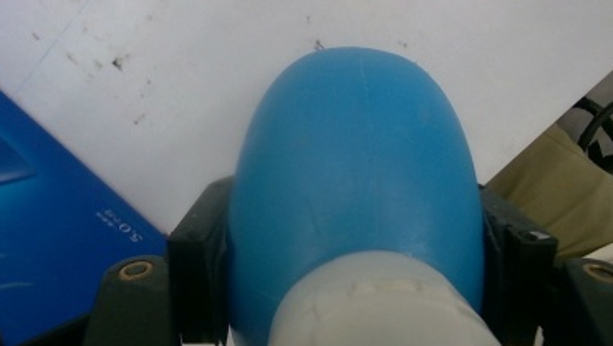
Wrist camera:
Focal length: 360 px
Input: Which one's nearer, point (602, 45) or point (25, 267)?
Output: point (25, 267)
Input: is point (91, 273) nearer to camera compared to point (7, 45)
Answer yes or no.
Output: yes
Input: Depth to point (146, 196), please. Report lengths in centimetres.
Output: about 27.7 cm
